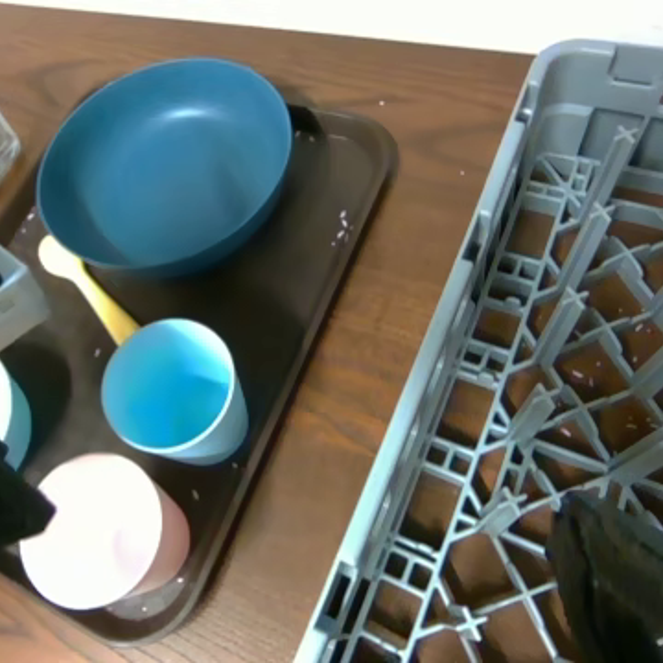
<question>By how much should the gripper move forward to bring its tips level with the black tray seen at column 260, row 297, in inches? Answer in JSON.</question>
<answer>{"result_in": 13.1}</answer>
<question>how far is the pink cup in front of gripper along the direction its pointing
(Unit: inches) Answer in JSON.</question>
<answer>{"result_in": 6.0}</answer>
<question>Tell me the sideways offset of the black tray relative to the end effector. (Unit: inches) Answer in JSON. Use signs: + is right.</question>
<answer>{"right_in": 0.4}</answer>
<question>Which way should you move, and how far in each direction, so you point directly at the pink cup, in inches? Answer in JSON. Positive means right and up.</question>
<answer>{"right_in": -2.7, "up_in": -6.1}</answer>
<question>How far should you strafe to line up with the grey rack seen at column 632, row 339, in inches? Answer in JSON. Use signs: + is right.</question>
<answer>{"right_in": 9.0}</answer>
